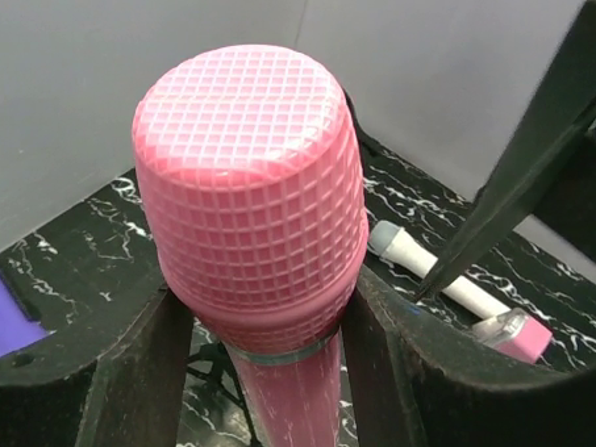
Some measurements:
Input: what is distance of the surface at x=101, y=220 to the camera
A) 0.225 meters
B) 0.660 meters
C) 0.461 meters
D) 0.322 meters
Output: B) 0.660 meters
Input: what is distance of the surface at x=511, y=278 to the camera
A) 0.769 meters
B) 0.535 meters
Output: A) 0.769 meters
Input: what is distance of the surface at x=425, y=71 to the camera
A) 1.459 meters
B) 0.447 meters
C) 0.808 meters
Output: C) 0.808 meters
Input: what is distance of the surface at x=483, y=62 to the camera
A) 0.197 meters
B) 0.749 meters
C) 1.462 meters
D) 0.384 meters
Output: B) 0.749 meters
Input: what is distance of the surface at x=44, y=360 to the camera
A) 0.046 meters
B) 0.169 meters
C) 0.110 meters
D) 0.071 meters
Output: D) 0.071 meters
